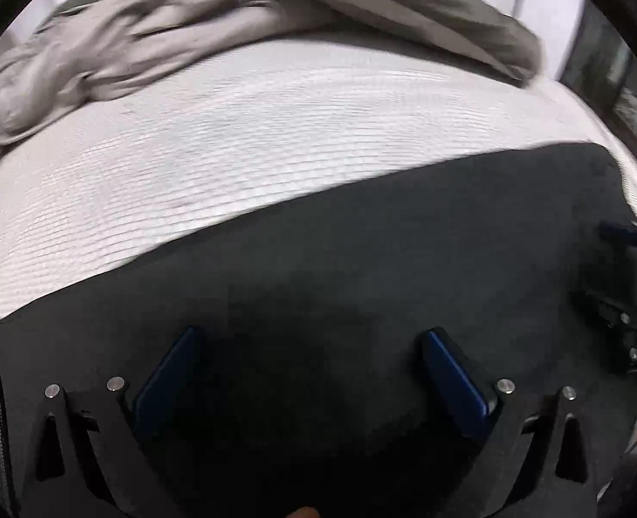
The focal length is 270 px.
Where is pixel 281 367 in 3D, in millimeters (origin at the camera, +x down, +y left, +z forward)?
(46, 15, 107)

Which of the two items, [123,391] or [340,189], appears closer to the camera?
[123,391]

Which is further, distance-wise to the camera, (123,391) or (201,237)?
(201,237)

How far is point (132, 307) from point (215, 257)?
0.182 ft

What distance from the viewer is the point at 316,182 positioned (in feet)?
0.510

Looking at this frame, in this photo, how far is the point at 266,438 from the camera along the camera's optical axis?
0.297ft

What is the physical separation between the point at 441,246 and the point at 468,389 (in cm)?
8.5

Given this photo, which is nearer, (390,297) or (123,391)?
(123,391)

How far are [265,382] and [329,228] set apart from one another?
0.272 feet

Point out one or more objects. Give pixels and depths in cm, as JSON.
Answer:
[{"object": "pants", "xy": [360, 257], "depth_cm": 13.3}]

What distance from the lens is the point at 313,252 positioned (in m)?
0.134

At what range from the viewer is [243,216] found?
144 millimetres

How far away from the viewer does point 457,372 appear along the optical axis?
78 millimetres

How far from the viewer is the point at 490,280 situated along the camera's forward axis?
12.5 cm

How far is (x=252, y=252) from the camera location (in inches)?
5.26

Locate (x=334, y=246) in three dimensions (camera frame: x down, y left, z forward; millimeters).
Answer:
(-7, -8, 136)

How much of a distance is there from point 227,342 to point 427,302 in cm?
9.6

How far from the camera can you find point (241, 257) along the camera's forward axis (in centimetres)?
13.2
